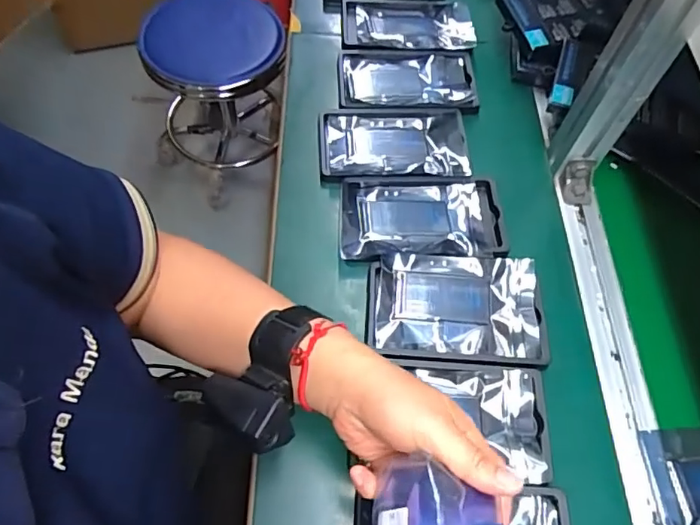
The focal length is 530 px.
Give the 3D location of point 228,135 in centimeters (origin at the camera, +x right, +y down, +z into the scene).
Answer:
(-30.4, -31.9, 132.3)

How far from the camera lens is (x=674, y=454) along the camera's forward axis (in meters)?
0.434

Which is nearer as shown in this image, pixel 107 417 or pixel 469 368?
pixel 107 417

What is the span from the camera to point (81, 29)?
5.271 ft

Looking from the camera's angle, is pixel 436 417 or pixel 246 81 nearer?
pixel 436 417

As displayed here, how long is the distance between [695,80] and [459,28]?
265 millimetres

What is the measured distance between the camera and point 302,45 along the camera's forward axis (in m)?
0.647

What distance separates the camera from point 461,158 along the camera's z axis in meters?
0.553

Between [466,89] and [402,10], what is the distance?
0.512 feet

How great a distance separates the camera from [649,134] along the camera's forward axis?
1.905ft

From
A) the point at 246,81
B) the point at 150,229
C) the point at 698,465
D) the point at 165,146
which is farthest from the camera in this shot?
the point at 165,146

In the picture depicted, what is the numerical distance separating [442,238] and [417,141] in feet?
0.419

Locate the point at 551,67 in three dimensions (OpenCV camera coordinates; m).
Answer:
(0.224, -0.217, 0.589)

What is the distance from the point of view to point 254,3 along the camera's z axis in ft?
3.819

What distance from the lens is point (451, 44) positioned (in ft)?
2.110

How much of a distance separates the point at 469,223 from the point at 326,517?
0.300 m

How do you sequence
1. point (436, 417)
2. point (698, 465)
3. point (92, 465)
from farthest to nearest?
point (698, 465) → point (436, 417) → point (92, 465)

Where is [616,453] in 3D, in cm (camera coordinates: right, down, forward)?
(22.7, 16.3, 45.1)

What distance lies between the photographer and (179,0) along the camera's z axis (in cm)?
109.8

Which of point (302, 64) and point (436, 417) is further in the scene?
point (302, 64)

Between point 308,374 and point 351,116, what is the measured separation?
0.336 metres

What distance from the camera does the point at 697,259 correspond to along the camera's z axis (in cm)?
77.7

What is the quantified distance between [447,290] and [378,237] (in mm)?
84
